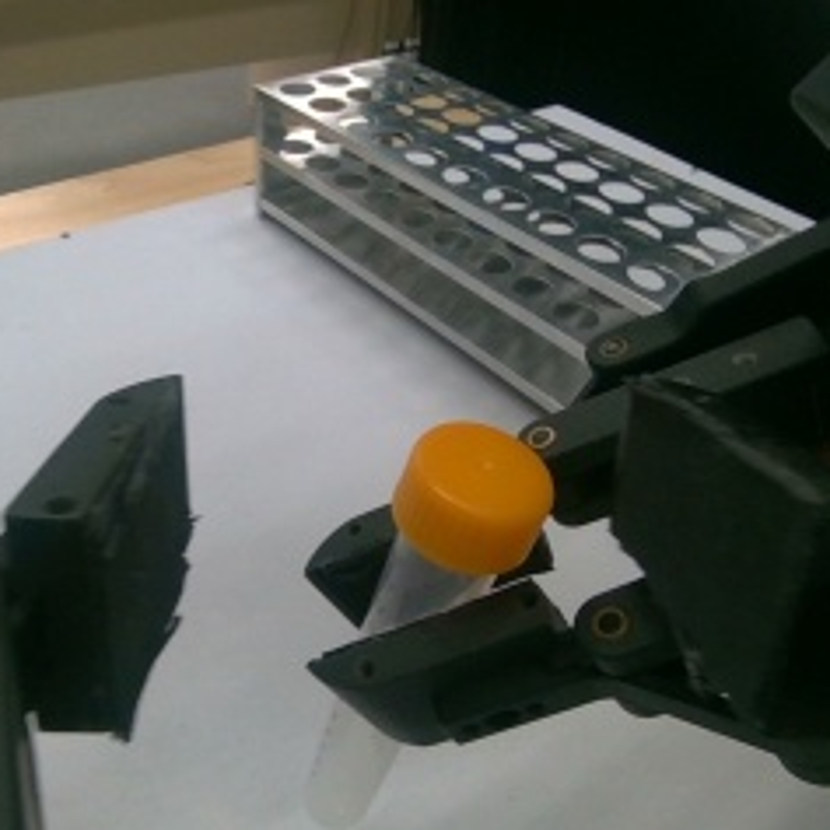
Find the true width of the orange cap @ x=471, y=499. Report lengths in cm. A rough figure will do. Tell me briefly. The true width of the orange cap @ x=471, y=499 is 2 centimeters.
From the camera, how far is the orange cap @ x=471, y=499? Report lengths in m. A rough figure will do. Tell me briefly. The orange cap @ x=471, y=499 lies at roughly 0.10 meters from the camera.
